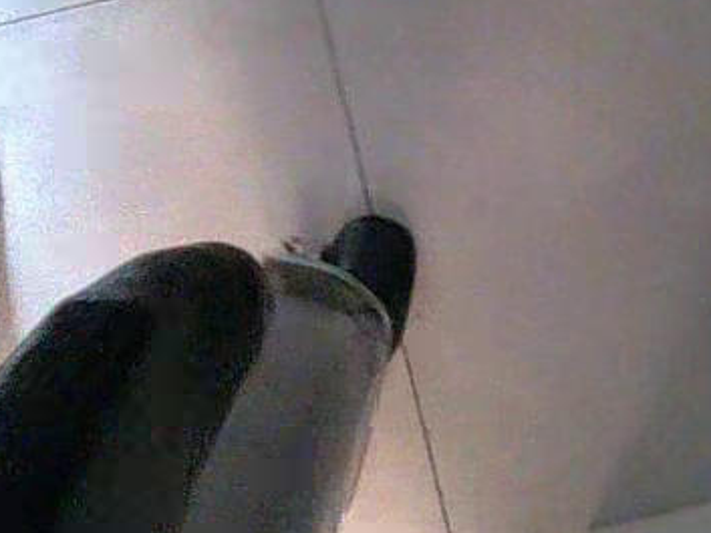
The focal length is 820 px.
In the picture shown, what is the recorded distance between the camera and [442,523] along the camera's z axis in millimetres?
626

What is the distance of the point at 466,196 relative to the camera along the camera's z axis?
60.0 cm

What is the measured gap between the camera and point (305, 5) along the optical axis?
59.9 cm

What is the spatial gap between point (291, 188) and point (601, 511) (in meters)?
0.335

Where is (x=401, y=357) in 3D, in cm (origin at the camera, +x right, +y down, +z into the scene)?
(3.5, 6.7, 61.7)

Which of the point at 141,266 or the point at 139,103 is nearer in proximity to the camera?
the point at 141,266

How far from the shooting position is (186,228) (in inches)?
24.53

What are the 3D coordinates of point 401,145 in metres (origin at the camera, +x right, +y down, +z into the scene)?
(0.035, -0.090, 0.602)

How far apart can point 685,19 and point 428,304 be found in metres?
0.290

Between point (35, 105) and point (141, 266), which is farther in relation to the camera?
point (35, 105)

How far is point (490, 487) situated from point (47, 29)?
47.7cm

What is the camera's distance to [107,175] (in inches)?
24.57

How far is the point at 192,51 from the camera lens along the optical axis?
0.610 metres

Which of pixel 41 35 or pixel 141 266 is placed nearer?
pixel 141 266

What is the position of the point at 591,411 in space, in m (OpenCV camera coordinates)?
(0.176, 0.108, 0.605)

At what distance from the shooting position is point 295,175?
0.611m

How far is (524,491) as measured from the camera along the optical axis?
0.616 m

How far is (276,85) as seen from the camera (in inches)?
23.87

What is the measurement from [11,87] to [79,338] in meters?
0.614

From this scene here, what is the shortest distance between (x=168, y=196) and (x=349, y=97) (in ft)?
0.504

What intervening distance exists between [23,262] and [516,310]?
36.9cm
